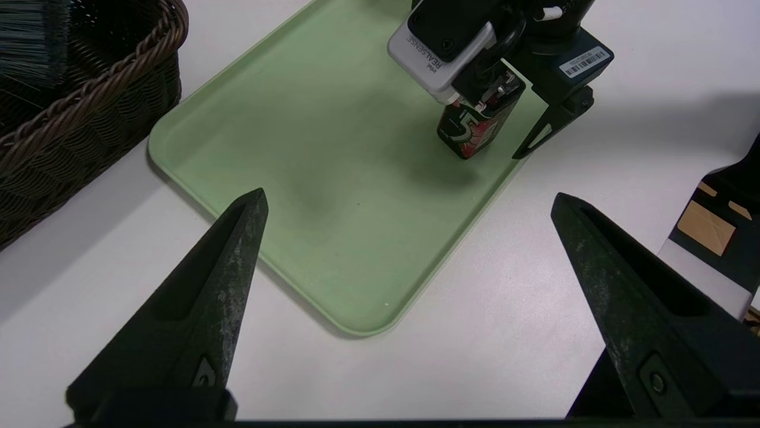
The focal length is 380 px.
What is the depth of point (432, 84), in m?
0.207
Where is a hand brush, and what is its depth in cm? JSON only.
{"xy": [32, 37], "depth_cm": 25.0}
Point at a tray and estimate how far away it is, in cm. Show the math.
Location: (310, 122)
Edges: (243, 56), (464, 233)
Span in pixels = sqrt((464 - 243)^2 + (233 - 56)^2) = 283 px
True span ≈ 27.0 cm
Depth = focal length * true span / span in pixels = 380 * 27.0 / 283 = 36.3 cm
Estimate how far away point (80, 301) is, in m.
0.292
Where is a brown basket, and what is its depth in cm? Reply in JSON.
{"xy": [72, 125], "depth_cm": 23.8}
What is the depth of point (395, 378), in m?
0.286
